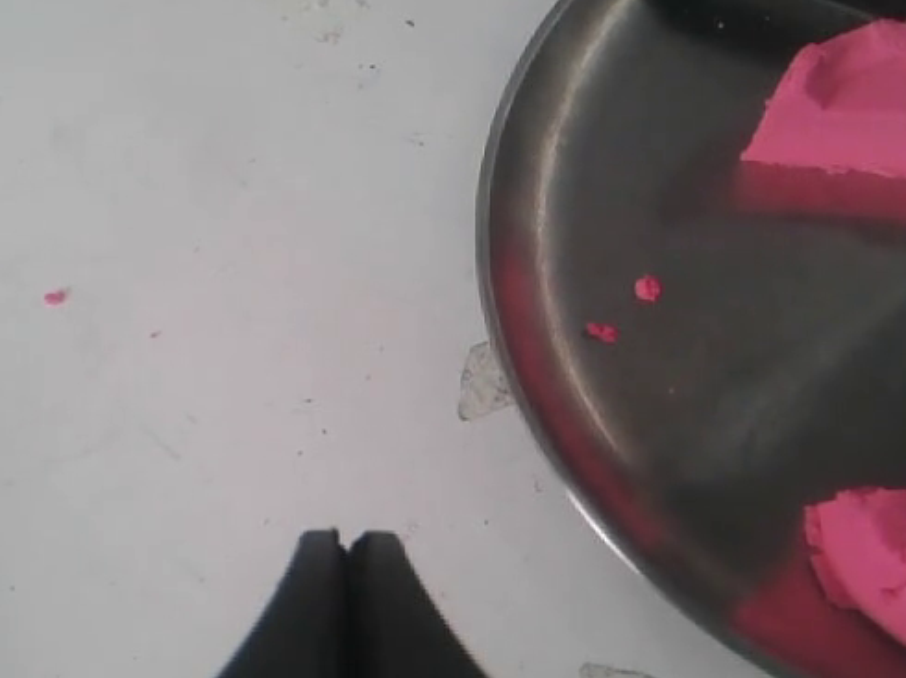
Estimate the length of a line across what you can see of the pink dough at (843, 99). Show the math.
Actual size ≈ 3.6 cm
Edge pixels: (836, 170), (850, 32)
Size in the image = √((850 - 836)² + (170 - 32)²) = 139 px
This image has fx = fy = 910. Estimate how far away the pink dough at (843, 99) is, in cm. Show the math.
Depth = focal length · actual size / size in the image = 910 · 3.6 / 139 = 23.6 cm
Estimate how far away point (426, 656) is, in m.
0.085
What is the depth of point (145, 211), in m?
0.298
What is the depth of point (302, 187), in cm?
29.0
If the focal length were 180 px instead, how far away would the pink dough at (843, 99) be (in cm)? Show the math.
Depth = focal length · actual size / size in the image = 180 · 3.6 / 139 = 4.7 cm
